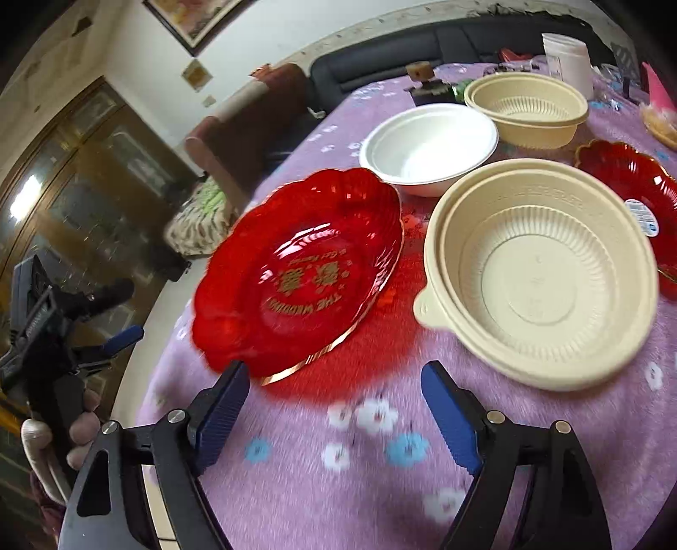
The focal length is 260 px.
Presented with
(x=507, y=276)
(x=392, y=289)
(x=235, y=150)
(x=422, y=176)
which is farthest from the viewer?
(x=235, y=150)

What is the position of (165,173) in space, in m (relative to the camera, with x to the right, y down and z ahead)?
(-2.018, -1.423, 2.392)

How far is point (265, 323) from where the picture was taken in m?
0.221

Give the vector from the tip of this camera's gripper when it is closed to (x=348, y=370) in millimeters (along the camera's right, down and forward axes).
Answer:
(8, 16, 38)

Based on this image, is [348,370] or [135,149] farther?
[135,149]

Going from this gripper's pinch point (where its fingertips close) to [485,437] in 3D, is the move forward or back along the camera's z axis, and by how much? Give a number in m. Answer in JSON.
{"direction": "back", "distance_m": 0.066}

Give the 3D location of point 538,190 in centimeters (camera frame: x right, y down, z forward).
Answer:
(14.0, -7.0, 12.8)

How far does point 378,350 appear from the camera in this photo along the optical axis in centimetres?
16.5

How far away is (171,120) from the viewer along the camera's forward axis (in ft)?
6.667

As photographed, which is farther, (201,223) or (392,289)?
(201,223)

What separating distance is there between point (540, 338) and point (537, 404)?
0.128ft

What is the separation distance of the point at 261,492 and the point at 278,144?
58.36 inches

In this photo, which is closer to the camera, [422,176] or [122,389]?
[422,176]

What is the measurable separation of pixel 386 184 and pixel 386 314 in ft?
0.328

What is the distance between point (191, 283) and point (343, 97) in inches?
77.82

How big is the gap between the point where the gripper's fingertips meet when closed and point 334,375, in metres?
0.045

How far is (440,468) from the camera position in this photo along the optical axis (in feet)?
0.354

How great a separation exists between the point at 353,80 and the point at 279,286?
1471mm

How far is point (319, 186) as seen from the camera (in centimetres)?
22.3

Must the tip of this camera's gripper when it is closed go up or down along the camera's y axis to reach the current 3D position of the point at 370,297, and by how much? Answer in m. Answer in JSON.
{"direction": "up", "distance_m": 0.033}

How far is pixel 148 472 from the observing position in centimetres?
19.0

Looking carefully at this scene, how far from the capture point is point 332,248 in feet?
0.734

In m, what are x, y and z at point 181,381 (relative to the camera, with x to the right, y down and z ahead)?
(-0.168, 0.098, 0.239)

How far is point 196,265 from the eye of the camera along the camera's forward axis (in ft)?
7.553

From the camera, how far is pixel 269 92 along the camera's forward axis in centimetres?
114.6

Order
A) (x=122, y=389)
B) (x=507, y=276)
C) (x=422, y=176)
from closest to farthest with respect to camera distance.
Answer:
(x=507, y=276) → (x=422, y=176) → (x=122, y=389)

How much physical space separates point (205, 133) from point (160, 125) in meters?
2.243
